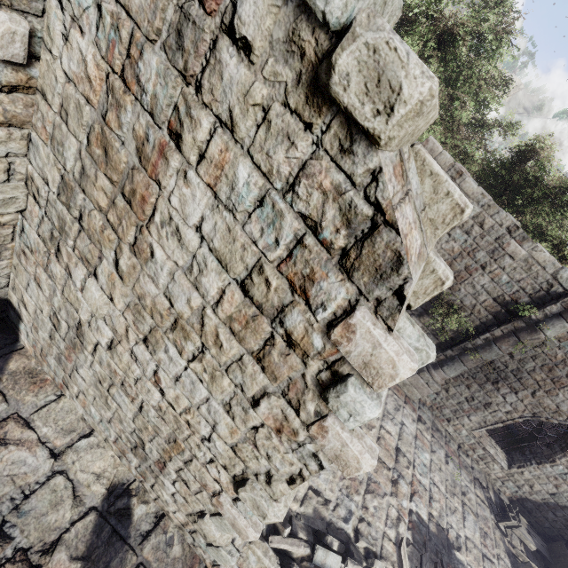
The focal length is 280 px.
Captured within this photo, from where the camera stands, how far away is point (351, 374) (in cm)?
212

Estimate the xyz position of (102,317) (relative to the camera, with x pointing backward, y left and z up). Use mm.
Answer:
(-3562, 2277, -417)

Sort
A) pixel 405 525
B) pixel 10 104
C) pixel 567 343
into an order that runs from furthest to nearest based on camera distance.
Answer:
pixel 567 343 > pixel 405 525 > pixel 10 104

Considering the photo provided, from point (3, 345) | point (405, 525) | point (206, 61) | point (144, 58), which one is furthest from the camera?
point (405, 525)

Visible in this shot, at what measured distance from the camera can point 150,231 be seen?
2.71 meters

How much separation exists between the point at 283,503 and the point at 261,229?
3.22 meters

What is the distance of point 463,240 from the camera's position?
384 inches

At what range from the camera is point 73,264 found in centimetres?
351

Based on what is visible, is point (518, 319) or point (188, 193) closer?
point (188, 193)

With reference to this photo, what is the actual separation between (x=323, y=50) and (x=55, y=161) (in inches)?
120

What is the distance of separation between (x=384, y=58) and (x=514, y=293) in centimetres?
1120

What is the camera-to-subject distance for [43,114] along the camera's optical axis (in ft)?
9.53

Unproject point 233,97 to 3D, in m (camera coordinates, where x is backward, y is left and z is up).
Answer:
(-1.90, 0.34, 1.25)

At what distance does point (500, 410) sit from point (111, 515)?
1317 centimetres

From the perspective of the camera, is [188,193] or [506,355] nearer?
[188,193]

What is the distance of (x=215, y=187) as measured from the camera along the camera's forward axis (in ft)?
7.24

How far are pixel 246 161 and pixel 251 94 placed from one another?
1.33 feet

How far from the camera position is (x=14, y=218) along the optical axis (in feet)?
12.3

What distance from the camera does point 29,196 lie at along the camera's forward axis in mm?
3492

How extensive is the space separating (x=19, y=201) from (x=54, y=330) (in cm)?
193

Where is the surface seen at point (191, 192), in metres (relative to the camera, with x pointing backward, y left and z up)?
(-2.33, 0.76, 0.75)

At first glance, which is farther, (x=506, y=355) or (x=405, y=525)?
(x=506, y=355)

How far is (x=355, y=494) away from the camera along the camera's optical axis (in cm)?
771
